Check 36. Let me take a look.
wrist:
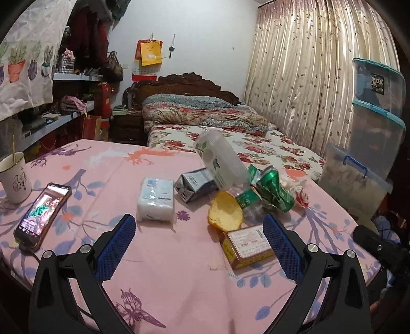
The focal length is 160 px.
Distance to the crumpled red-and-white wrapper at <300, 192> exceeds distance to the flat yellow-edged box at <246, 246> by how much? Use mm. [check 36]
141

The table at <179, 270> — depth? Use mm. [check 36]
180

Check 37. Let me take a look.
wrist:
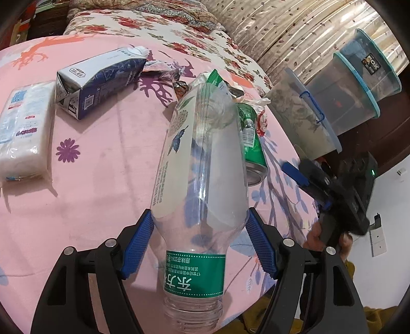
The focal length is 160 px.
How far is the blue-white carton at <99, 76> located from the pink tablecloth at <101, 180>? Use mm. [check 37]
99

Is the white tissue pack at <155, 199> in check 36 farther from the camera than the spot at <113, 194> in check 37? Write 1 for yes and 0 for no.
1

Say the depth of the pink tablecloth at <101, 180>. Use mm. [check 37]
118

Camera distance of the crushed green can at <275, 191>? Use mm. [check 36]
301

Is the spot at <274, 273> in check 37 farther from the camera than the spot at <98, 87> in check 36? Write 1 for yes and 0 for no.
0

